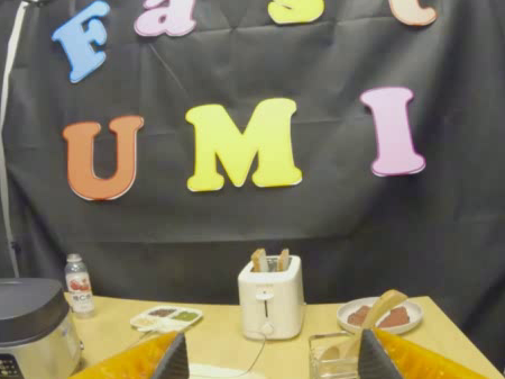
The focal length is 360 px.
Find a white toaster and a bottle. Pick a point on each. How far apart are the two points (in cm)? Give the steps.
White toaster: at (272, 290), depth ~ 73.9 cm
Bottle: at (77, 279), depth ~ 85.2 cm
Difference across the image ~ 52.1 cm
Depth difference = 85.2 - 73.9 = 11.3 cm
Distance = sqrt(difference across the image**2 + depth difference**2) = sqrt(52.1**2 + 11.3**2) = 53.3 cm
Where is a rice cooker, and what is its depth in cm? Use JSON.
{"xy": [12, 343], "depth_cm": 39.9}
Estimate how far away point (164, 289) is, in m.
1.120
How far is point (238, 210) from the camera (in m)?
1.114
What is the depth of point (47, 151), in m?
1.165
